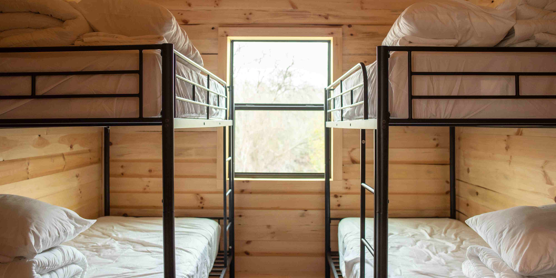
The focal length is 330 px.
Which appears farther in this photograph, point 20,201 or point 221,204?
point 221,204

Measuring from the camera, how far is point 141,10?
4.73 ft

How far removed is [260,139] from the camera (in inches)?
120

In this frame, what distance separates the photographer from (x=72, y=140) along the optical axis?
2578mm

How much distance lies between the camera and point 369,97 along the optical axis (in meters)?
1.64

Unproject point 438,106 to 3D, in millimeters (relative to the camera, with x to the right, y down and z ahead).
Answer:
(680, -139, 1397)

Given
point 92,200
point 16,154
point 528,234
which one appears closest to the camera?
point 528,234

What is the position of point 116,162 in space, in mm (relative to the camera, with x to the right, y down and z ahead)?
(-1444, 205, 2945)

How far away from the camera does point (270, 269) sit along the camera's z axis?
2.94 metres

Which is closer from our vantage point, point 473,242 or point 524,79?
point 524,79

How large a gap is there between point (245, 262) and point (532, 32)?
102 inches

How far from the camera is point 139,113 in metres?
1.32

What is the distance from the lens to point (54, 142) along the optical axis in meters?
2.38

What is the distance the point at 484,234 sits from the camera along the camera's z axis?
1467mm

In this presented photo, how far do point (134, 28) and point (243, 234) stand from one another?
2004mm

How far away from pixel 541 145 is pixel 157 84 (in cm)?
221

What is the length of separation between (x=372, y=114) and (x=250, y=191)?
1619mm

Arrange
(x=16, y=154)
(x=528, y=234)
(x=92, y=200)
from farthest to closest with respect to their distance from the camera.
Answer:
(x=92, y=200) > (x=16, y=154) > (x=528, y=234)

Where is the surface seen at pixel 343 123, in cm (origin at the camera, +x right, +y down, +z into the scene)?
(41, -10, 204)

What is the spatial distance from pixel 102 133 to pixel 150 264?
1.61m

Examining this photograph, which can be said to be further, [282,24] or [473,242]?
[282,24]

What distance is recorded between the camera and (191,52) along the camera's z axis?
6.18 feet

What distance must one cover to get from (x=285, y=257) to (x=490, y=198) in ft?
5.58
